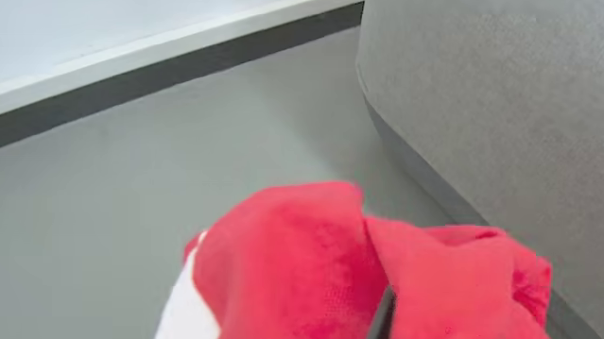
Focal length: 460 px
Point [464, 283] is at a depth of 8 cm.
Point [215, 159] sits 61 cm from the camera.
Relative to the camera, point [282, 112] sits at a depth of 67 cm.
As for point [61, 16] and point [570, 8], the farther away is point [61, 16].
